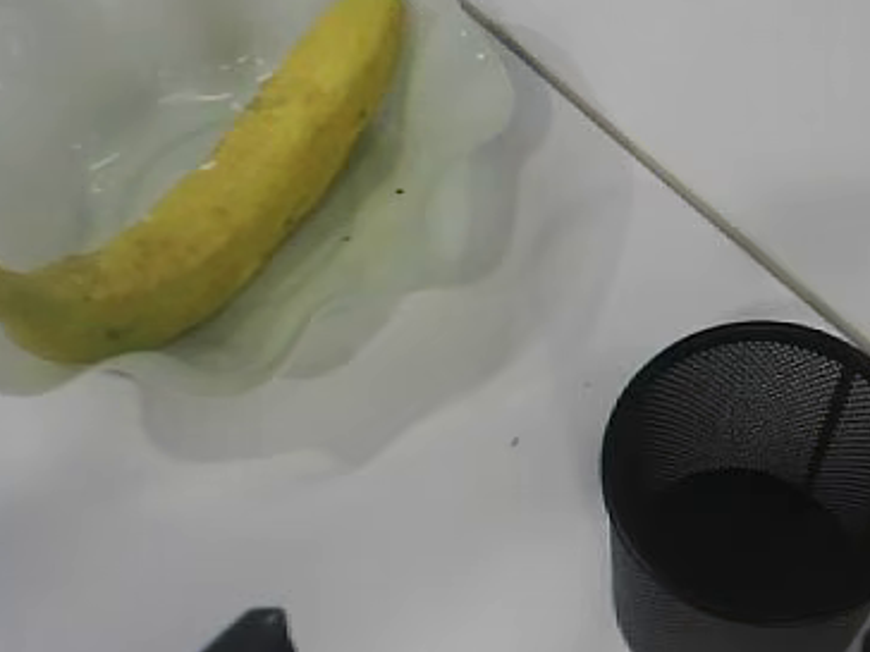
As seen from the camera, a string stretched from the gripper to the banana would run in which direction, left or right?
left
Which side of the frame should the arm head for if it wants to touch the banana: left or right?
left
